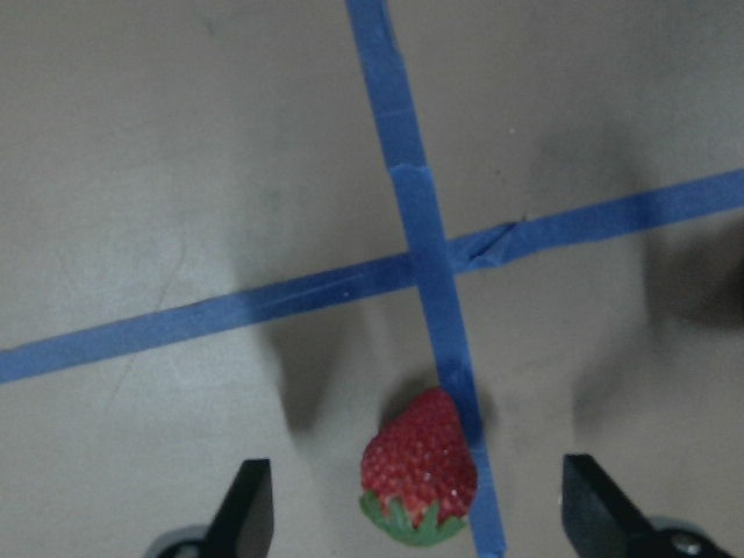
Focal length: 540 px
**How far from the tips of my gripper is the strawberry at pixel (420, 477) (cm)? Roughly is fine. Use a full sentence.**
The strawberry at pixel (420, 477) sits 3 centimetres from the gripper's fingertips.

